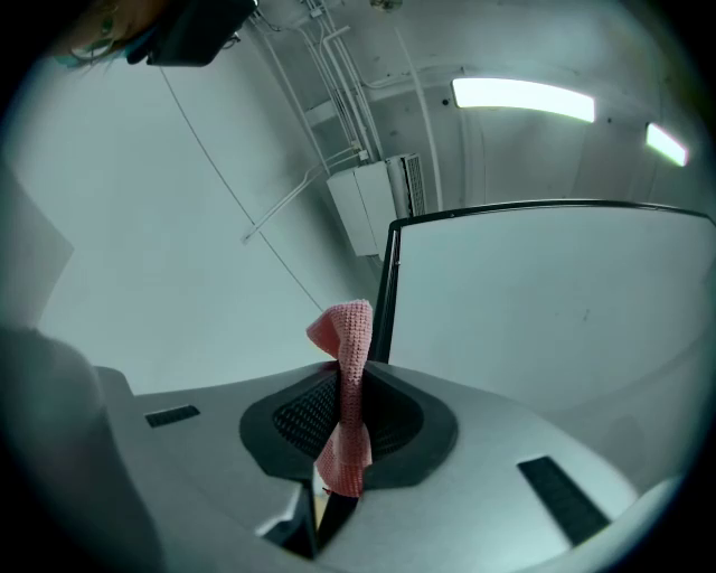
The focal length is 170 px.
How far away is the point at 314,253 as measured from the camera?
4.881ft

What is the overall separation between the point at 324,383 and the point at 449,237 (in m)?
0.22

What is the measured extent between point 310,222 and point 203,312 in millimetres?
1119

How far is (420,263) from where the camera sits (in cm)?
19.7

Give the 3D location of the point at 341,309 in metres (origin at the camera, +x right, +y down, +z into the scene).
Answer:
(-0.008, 0.016, 0.099)

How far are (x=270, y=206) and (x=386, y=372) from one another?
1257 millimetres

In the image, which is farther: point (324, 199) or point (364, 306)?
point (324, 199)

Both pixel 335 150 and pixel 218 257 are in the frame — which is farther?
pixel 335 150

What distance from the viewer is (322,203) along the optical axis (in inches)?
65.49

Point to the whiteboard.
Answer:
(559, 315)

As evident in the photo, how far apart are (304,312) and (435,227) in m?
1.23

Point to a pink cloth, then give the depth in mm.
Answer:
(349,347), 90 mm

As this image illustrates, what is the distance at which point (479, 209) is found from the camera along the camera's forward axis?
0.22 metres

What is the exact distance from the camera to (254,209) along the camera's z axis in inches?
36.05

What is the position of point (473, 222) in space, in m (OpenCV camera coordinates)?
(0.174, -0.088, 0.211)

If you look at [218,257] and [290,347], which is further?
[290,347]

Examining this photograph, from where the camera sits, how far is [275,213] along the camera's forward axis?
3.363ft

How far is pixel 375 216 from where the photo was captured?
1.46m

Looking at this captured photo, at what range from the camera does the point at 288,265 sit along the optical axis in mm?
1178
